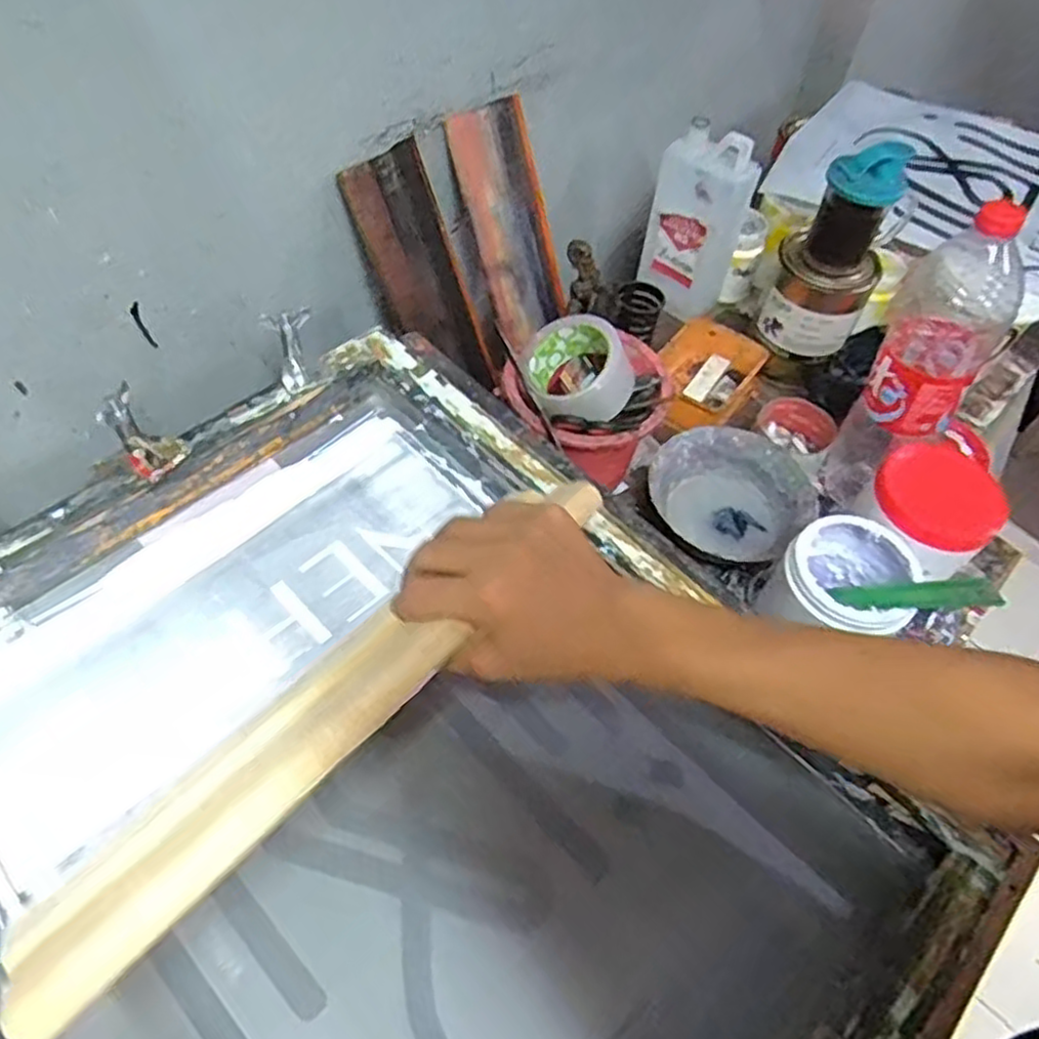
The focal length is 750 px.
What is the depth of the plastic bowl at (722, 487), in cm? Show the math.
Opposite edges: (647, 495), (818, 495)
True size ≈ 16.8 cm
Apparent size = 818 − 647 = 171 px
Distance from the camera = focal length × true size ÷ apparent size = 750 × 16.8 ÷ 171 = 73.7 cm
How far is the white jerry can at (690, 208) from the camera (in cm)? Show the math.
Opposite edges: (730, 131), (670, 315)
True size ≈ 22.8 cm
Apparent size = √((730 − 670)² + (315 − 131)²) = 194 px
Distance from the camera = focal length × true size ÷ apparent size = 750 × 22.8 ÷ 194 = 88.1 cm
